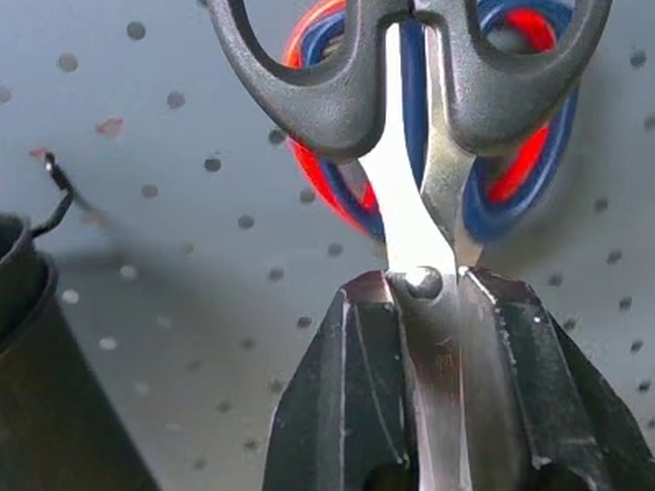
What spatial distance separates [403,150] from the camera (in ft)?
0.328

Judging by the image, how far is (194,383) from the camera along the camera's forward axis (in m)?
0.279

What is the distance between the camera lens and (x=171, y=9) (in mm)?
207

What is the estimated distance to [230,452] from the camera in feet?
0.987

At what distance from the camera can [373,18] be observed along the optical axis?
0.099 meters

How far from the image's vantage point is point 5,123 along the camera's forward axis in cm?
22.4

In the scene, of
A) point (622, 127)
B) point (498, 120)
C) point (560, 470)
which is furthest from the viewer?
point (622, 127)

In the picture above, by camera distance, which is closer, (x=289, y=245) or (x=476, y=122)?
(x=476, y=122)

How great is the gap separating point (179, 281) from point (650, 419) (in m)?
0.230

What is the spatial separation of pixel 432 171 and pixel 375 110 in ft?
0.043

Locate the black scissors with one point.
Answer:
(414, 36)

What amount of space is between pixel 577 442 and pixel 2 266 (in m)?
0.163

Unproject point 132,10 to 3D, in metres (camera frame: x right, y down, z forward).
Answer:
(-0.061, -0.074, 0.207)

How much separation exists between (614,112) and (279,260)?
13.4cm

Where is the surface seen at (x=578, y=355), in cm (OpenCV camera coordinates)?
(3.0, 1.3, 7.7)

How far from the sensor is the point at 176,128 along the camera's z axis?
22.4cm

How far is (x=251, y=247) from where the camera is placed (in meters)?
0.246

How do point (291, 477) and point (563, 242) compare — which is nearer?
point (291, 477)
